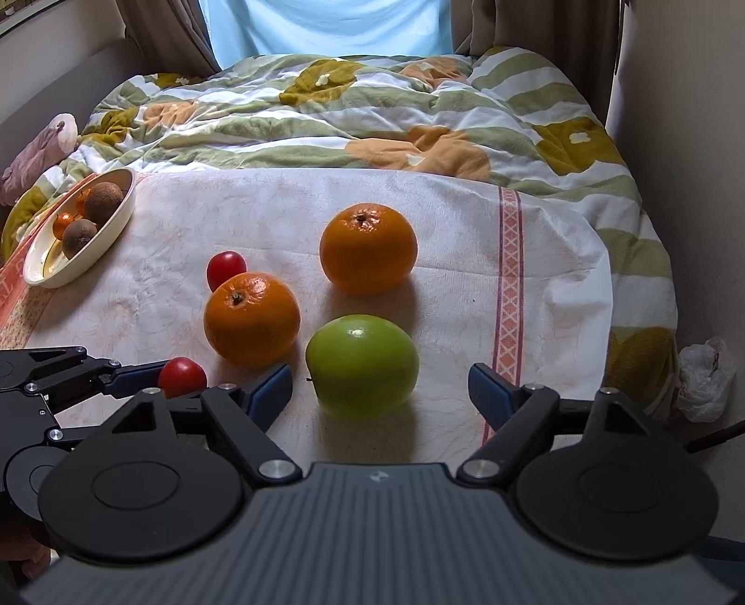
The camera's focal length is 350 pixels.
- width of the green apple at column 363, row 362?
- Maybe 2.0 inches.
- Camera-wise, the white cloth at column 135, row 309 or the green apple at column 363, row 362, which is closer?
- the green apple
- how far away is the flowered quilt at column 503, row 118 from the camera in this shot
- The camera is 25.3 inches from the flowered quilt at column 503, row 118.
